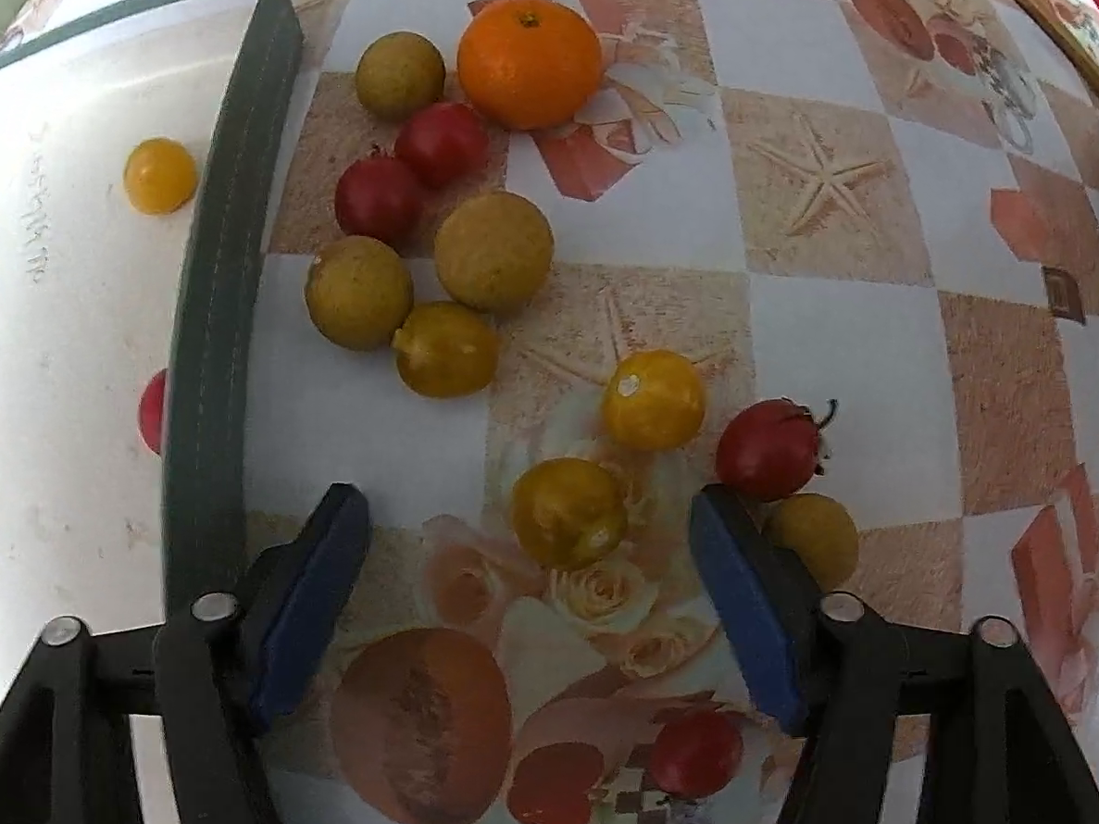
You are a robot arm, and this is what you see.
If arms enter from the left and right edges of the photo and the nearer arm always does the grasp, should the right arm take the yellow-green fruit near [360, 289]?
=> no
After rotating the image 180 degrees, would the orange near [530, 58] be shown higher than the yellow-green fruit near [360, 289]?
=> no
If this photo were turned upside down, would the orange near [530, 58] show up to the right or left of the yellow-green fruit near [360, 289]?
=> left
